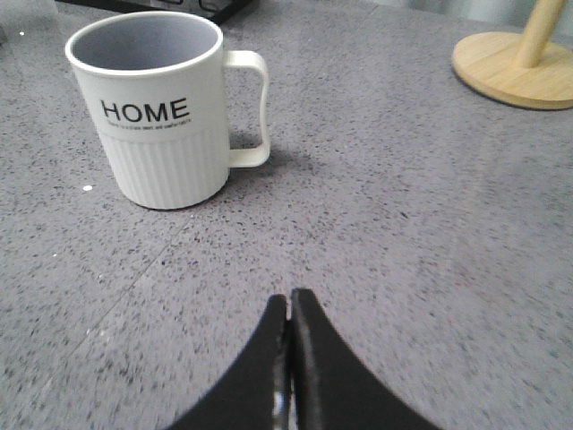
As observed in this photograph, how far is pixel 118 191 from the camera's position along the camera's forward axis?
29.5 cm

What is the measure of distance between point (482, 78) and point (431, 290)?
233 millimetres

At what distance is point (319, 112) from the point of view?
1.218 feet

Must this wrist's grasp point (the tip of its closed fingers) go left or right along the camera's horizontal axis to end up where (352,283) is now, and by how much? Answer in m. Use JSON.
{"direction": "right", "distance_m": 0.033}

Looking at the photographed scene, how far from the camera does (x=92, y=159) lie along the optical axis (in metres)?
0.321

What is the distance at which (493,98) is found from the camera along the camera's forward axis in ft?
1.247

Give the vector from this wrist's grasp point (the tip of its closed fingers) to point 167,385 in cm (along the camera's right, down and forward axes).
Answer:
(-5.6, 4.9, 8.1)

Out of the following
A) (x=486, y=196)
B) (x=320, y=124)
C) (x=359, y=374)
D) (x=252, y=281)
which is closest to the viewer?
(x=359, y=374)

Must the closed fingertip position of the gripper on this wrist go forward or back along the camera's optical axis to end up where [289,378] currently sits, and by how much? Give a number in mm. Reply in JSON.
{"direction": "back", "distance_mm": 29}

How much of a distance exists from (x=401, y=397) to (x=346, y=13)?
18.45 inches

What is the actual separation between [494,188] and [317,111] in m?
0.153

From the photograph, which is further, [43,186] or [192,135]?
[43,186]

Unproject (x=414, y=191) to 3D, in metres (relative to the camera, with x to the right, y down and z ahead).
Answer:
(0.085, -0.010, 0.298)

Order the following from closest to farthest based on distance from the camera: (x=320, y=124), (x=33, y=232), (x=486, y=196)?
(x=33, y=232), (x=486, y=196), (x=320, y=124)

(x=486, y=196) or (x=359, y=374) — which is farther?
(x=486, y=196)

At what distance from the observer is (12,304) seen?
0.230 m

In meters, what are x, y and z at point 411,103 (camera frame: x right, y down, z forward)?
(0.105, -0.089, 0.383)

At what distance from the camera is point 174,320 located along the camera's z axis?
0.730ft

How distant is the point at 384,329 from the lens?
220mm

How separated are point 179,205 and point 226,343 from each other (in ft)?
0.329

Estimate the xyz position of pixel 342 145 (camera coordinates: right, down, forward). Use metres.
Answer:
(0.040, -0.046, 0.336)

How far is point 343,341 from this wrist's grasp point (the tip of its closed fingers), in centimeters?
3.1

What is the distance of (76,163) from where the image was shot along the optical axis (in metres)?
0.317

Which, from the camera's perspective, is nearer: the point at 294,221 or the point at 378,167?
the point at 294,221

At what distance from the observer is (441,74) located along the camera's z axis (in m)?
0.420

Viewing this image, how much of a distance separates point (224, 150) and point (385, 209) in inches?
4.33

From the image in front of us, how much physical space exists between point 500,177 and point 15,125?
37.4cm
